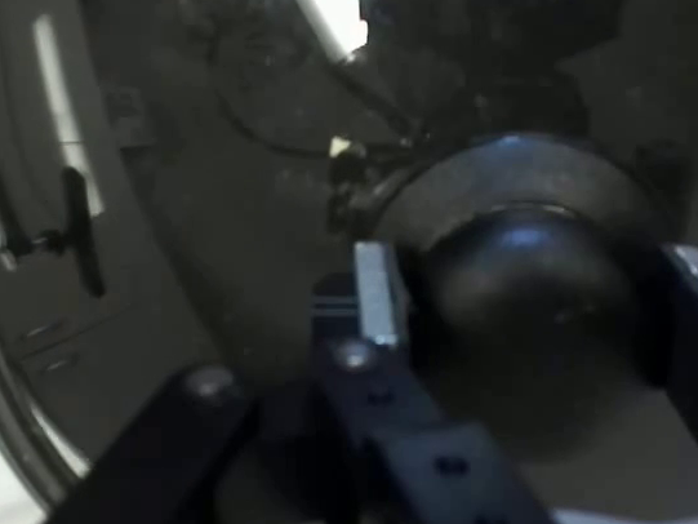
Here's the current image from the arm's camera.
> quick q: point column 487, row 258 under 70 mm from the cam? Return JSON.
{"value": false}
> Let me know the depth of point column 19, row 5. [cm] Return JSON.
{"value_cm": 18.8}
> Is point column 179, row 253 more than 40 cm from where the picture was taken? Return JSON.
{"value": false}
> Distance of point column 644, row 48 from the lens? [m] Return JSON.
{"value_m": 0.185}
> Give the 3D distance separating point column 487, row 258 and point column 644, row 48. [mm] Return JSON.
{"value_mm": 63}
